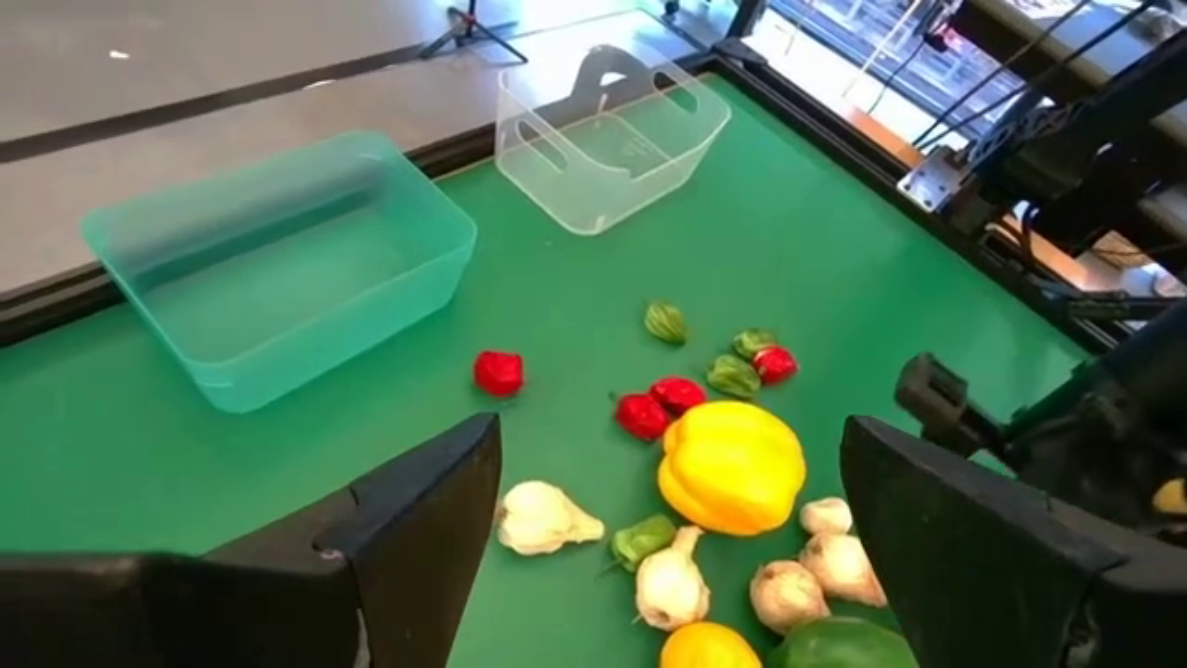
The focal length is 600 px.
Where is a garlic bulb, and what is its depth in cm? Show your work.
Location: (546, 522)
Endpoints: (550, 485), (550, 552)
Size in the image = 552 − 485 = 67 px
True size ≈ 3.7 cm
Distance = focal length × true size / size in the image = 600 × 3.7 / 67 = 33.1 cm
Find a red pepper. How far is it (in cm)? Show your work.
Location: (496, 364)
Endpoints: (473, 373), (522, 373)
Size in the image = 522 − 473 = 49 px
True size ≈ 3.1 cm
Distance = focal length × true size / size in the image = 600 × 3.1 / 49 = 38.0 cm
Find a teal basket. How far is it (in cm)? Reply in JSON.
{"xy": [279, 260], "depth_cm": 40.8}
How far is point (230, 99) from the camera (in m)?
1.690
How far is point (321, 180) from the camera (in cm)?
41.3
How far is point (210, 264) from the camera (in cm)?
38.7
